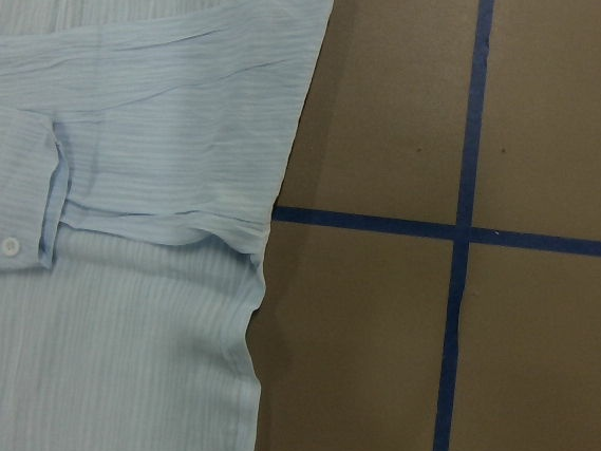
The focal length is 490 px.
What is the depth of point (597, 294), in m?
0.306
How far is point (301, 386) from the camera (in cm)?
30.9
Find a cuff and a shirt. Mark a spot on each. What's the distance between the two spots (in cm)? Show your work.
Cuff: at (34, 168), depth ≈ 32.6 cm
Shirt: at (155, 81), depth ≈ 33.0 cm
Offset in the image plane ≈ 9.9 cm
Depth offset = 33.0 - 32.6 = 0.4 cm
Distance = √(offset in the image plane² + depth offset²) = √(9.9² + 0.4²) = 9.9 cm
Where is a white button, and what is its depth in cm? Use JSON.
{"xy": [11, 243], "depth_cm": 32.2}
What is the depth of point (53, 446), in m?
0.311
